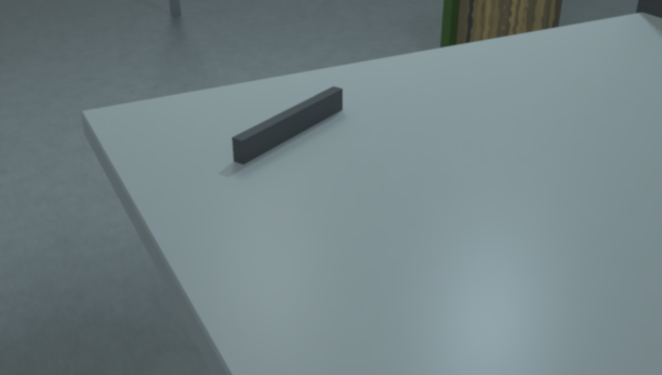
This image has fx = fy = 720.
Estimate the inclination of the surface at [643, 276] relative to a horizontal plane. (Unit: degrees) 0
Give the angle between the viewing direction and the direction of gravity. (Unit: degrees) 61
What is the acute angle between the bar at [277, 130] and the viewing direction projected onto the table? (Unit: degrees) 36
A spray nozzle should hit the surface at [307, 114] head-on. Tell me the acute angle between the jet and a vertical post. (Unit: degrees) 90
